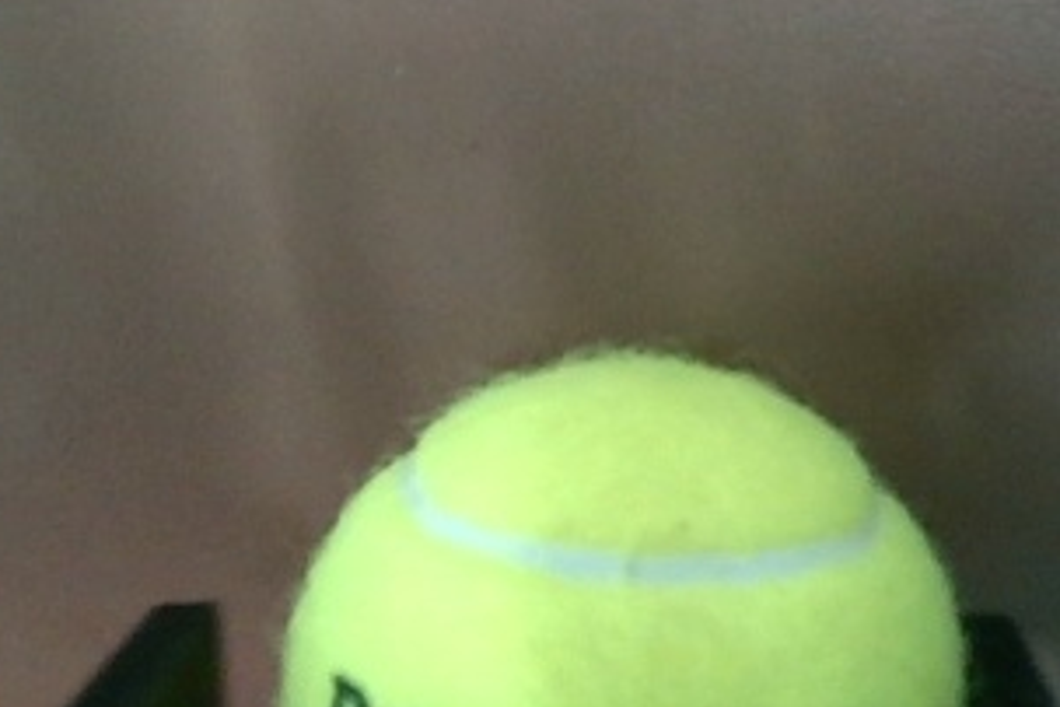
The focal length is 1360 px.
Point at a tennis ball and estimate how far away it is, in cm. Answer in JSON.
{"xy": [624, 684], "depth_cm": 11.0}
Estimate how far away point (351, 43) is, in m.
0.16
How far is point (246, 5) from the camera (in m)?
0.16
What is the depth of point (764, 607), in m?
0.12
